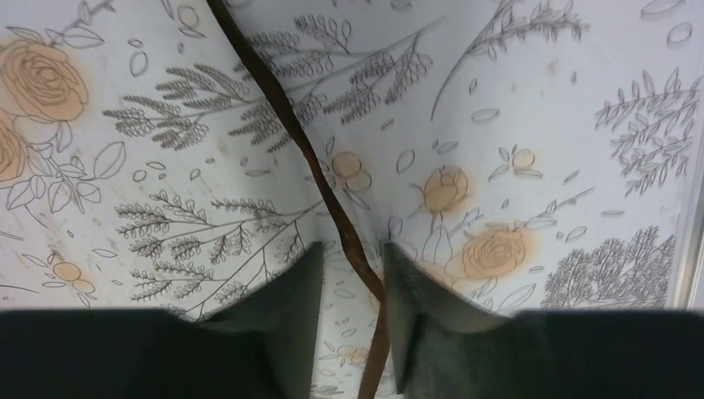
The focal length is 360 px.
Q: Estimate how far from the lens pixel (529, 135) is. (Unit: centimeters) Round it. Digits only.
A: 12
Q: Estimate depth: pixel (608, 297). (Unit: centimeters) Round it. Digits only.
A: 17
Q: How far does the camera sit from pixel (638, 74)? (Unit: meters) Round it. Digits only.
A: 0.11
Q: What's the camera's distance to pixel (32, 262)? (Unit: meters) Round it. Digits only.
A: 0.16
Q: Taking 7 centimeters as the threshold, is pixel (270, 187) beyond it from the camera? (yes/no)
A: Yes
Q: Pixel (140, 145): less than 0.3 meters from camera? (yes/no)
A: Yes
